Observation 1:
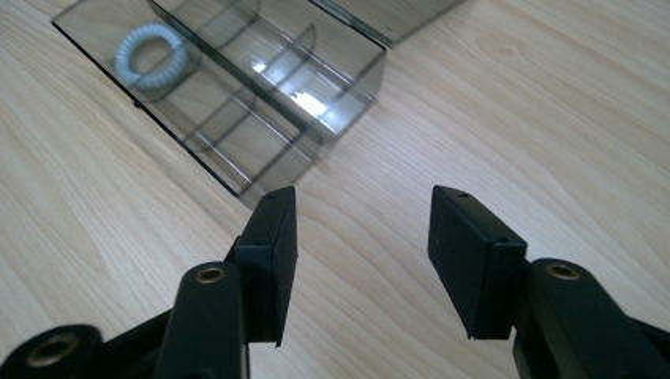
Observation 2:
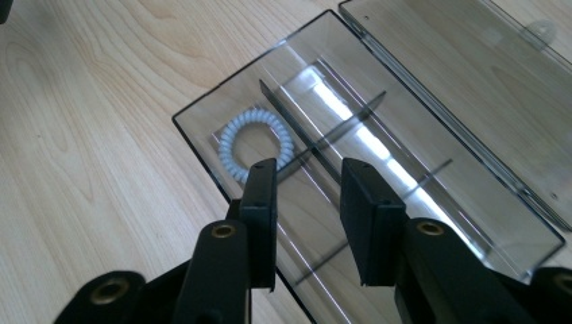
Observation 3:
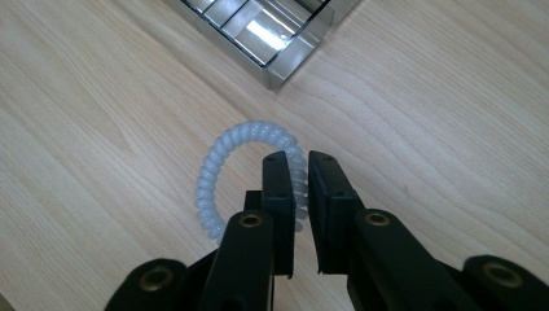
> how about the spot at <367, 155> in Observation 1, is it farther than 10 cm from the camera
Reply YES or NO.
YES
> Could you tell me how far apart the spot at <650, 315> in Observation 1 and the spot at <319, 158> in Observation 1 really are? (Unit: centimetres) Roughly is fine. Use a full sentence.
The distance of the spot at <650, 315> in Observation 1 from the spot at <319, 158> in Observation 1 is about 21 cm.
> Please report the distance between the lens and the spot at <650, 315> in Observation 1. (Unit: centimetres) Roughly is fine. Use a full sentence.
The distance from the camera to the spot at <650, 315> in Observation 1 comes out to 19 cm.
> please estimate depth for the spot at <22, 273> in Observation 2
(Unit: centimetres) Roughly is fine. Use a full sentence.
The camera is separated from the spot at <22, 273> in Observation 2 by 20 cm.
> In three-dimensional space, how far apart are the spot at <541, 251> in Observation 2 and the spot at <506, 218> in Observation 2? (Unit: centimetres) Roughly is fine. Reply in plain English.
Straight-line distance, the spot at <541, 251> in Observation 2 to the spot at <506, 218> in Observation 2: 3 cm.
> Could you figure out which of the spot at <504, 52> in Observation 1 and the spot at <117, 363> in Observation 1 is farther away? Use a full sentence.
Between the spot at <504, 52> in Observation 1 and the spot at <117, 363> in Observation 1, the one lying at greater depth is the spot at <504, 52> in Observation 1.
